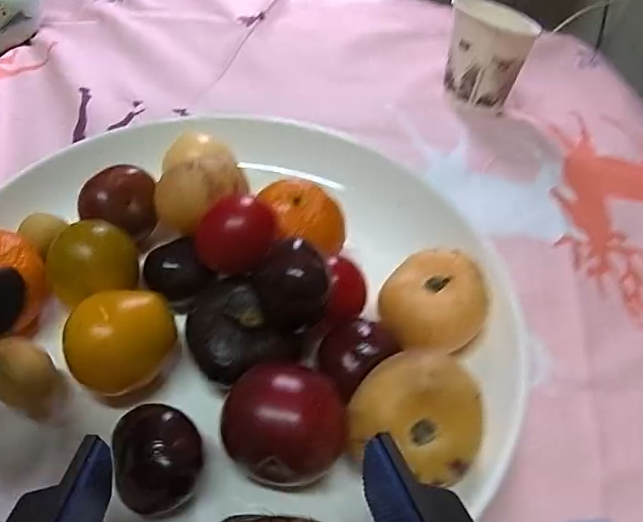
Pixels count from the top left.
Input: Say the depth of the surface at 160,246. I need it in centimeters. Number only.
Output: 20.5
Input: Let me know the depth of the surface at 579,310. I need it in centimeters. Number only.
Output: 23.7
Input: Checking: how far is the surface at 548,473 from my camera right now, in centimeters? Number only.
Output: 17.4
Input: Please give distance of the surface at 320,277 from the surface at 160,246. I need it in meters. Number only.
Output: 0.077
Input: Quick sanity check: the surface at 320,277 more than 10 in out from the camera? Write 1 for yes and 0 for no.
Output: 0
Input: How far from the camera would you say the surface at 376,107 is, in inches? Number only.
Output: 14.5
